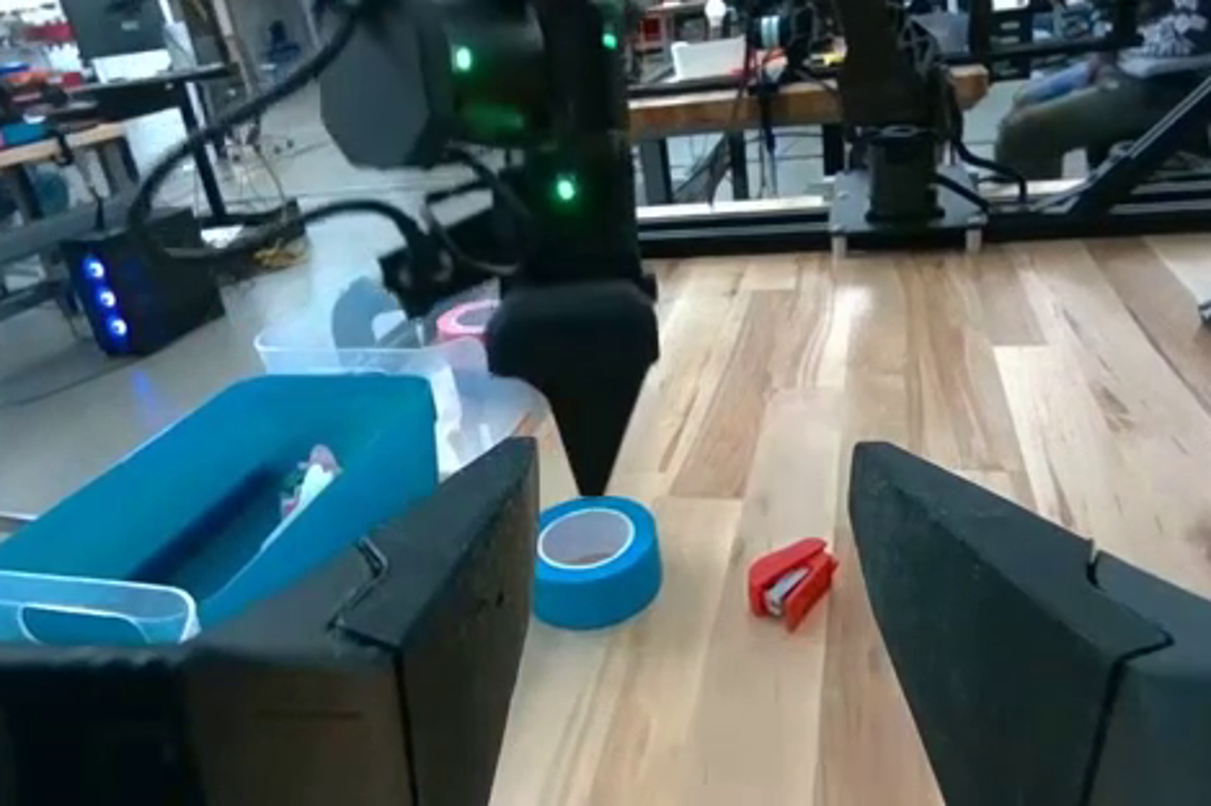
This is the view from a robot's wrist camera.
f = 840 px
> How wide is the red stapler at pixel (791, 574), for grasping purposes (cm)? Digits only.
2.8
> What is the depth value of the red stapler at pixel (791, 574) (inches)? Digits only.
13.8
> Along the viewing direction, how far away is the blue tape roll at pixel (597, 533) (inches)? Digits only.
14.9
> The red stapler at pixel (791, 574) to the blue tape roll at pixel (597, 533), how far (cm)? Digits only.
8.7
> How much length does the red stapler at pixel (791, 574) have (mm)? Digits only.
42
